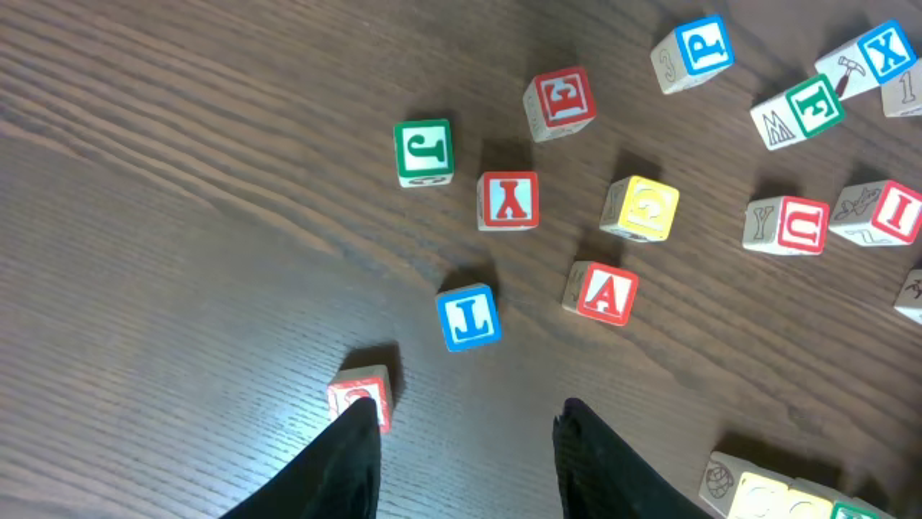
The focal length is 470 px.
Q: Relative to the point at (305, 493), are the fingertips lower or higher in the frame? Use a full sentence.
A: The fingertips are higher in the frame.
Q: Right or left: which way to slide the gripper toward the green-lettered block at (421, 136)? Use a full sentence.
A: To center on the green-lettered block at (421, 136), the arm must translate left.
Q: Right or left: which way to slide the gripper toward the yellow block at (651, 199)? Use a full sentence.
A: To center on the yellow block at (651, 199), the arm must translate right.
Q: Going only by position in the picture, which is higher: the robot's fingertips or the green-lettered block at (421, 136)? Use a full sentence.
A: In the picture, the green-lettered block at (421, 136) appears higher than the robot's fingertips.
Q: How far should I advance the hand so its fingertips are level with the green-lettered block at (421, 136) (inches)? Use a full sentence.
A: The axial distance from the jaws to the green-lettered block at (421, 136) is 7.2 inches.
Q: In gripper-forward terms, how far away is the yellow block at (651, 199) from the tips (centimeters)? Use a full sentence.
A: The along-axis distance from the fingertips to the yellow block at (651, 199) works out to 17.9 centimeters.
